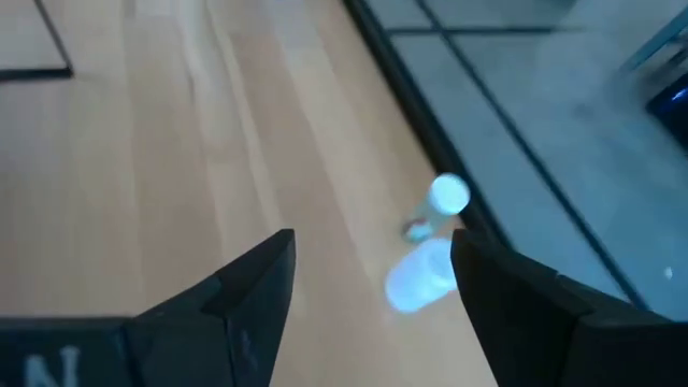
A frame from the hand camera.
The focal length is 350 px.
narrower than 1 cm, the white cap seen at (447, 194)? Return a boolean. False
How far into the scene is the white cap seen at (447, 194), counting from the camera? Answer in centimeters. Close to 23.3 cm.
